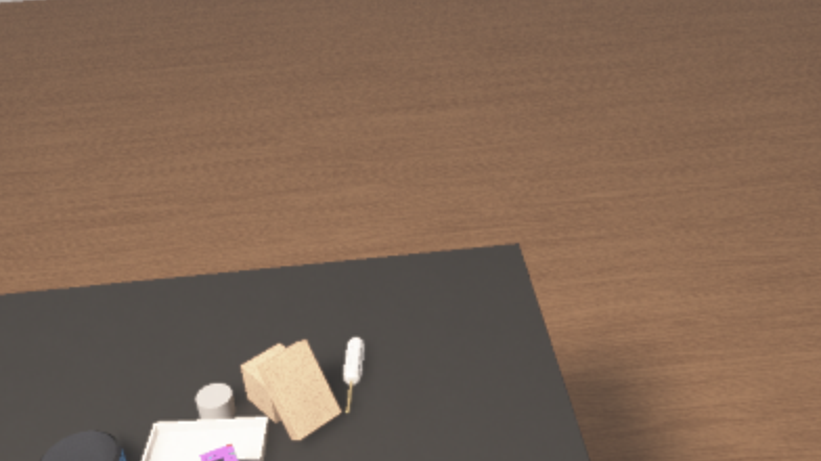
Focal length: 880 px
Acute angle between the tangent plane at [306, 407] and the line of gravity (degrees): 34
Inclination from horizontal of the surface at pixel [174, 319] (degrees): 0
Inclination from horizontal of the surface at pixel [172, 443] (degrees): 1
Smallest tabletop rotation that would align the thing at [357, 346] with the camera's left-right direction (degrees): 88
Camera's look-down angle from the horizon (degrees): 33
